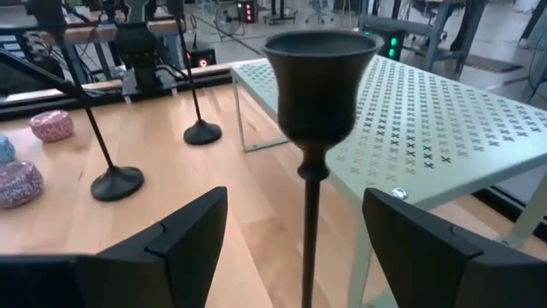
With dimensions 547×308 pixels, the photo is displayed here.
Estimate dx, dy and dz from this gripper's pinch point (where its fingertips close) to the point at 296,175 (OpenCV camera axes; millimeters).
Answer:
(24, 16, 295)

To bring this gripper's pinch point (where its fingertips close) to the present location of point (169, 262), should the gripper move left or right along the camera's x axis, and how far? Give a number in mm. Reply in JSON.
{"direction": "left", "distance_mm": 33}

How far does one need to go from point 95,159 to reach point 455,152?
0.496 metres

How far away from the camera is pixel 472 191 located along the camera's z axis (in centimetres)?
17.9

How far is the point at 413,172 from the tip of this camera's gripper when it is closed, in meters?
0.115

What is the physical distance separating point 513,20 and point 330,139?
18.731 feet

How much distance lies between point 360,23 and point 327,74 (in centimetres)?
402.7

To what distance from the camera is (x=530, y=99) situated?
2428 mm

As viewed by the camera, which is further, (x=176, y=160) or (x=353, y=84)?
(x=176, y=160)

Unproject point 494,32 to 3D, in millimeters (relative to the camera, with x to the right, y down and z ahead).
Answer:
(3313, -1772, 4091)

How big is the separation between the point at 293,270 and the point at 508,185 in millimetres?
311

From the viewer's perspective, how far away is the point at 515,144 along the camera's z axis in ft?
0.682

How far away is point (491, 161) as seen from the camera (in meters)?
0.193

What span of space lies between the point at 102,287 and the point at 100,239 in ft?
1.099

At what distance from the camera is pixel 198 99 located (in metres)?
0.655

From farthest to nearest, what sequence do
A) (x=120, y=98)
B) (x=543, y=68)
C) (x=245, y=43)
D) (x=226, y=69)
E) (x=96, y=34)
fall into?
1. (x=245, y=43)
2. (x=543, y=68)
3. (x=96, y=34)
4. (x=226, y=69)
5. (x=120, y=98)

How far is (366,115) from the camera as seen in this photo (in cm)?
25.9

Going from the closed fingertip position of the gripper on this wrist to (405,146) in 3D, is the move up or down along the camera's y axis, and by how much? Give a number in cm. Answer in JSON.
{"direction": "up", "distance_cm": 2.3}

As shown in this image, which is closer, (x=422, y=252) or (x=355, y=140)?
(x=422, y=252)

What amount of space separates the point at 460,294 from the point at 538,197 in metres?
0.295

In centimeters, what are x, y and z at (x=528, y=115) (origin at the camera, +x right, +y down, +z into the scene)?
(22.7, -3.3, 24.3)

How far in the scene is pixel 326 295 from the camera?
253 mm

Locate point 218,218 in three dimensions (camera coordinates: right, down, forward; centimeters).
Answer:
(-1.8, 2.2, 9.3)

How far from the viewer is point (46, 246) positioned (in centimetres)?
30.8

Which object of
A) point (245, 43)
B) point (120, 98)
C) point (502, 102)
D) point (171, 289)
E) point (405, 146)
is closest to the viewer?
point (171, 289)

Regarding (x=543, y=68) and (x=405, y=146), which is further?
(x=543, y=68)

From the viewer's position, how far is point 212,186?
38.9cm
